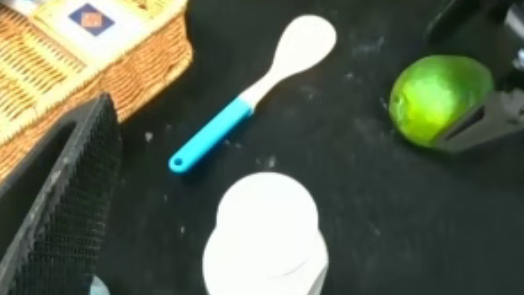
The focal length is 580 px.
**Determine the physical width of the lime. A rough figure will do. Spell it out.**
five centimetres

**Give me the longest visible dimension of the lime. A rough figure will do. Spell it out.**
seven centimetres

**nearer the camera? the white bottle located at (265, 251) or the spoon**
the white bottle

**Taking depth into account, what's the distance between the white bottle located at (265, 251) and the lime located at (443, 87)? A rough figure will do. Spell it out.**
twenty-one centimetres

